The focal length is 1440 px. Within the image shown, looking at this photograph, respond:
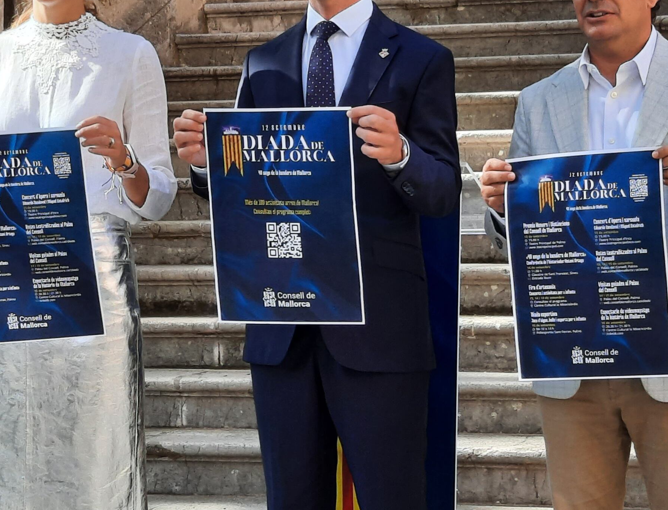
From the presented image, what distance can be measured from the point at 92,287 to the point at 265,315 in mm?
457

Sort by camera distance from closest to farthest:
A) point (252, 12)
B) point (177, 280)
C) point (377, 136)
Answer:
point (377, 136) < point (177, 280) < point (252, 12)

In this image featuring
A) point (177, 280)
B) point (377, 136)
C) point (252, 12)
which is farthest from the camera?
point (252, 12)

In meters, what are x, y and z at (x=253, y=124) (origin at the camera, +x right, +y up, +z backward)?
(-0.19, 0.30, -3.30)

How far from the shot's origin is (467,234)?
536 cm

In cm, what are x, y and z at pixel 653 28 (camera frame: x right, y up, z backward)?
(75, 53, -343)

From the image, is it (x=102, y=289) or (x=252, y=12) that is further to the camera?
(x=252, y=12)

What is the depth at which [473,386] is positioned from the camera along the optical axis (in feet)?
17.3

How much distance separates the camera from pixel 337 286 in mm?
3313

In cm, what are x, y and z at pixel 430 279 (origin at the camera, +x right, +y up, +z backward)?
(25, -6, -365)

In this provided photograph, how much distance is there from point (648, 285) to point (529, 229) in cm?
29

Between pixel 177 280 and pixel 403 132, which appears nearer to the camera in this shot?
pixel 403 132

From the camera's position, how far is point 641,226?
3.17 m

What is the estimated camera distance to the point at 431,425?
370 centimetres

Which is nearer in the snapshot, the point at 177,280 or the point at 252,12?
the point at 177,280

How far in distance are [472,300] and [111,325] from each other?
258cm

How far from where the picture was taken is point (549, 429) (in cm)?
348

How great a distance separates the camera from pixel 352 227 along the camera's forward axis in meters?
3.30

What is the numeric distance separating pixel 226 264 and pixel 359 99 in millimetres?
505

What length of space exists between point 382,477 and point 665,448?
0.68m

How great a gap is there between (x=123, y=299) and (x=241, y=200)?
1.62 ft

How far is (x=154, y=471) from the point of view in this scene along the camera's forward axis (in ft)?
17.4

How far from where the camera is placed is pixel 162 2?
330 inches
